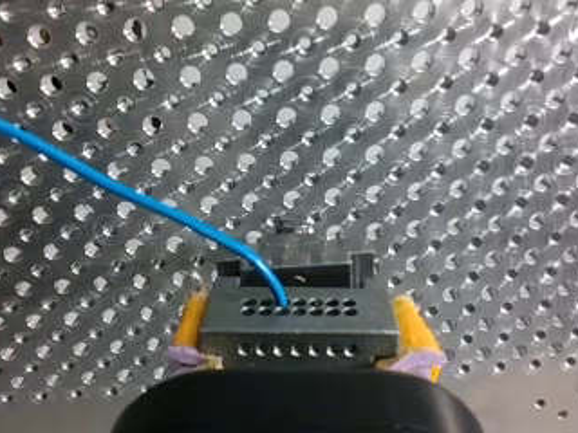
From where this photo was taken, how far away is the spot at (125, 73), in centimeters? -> 23.7 cm
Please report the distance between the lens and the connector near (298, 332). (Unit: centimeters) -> 12.5 cm
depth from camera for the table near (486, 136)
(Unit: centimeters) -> 25.0 cm
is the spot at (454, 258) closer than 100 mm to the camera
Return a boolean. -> false
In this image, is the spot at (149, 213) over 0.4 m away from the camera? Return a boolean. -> false
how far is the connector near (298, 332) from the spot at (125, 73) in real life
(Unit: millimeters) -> 160 mm
